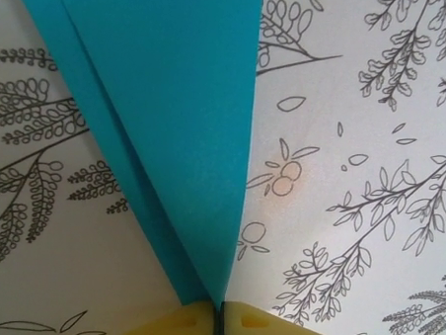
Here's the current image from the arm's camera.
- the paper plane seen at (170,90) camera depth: 0.073m.
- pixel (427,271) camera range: 0.114m.
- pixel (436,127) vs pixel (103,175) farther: Pixel (436,127).
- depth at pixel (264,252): 0.093m.
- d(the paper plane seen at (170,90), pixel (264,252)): 0.045m.
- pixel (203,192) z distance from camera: 0.080m.
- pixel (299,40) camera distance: 0.081m.
